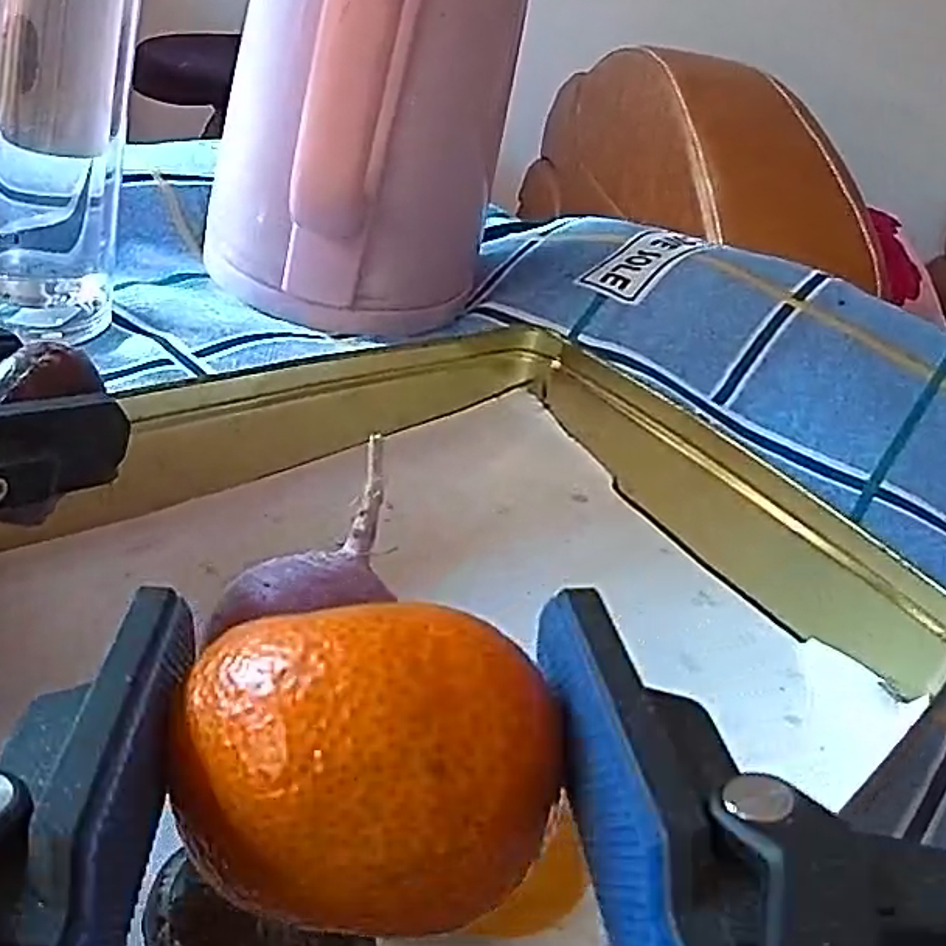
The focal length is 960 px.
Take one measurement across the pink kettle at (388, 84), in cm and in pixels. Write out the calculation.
Physical size ≈ 12.3 cm
Endpoints: (239, 56), (506, 107)
Size in the image = √((506 - 239)² + (107 - 56)²) = 272 px
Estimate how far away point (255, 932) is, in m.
0.138
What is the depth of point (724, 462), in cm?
29.3
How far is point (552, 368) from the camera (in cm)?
34.1
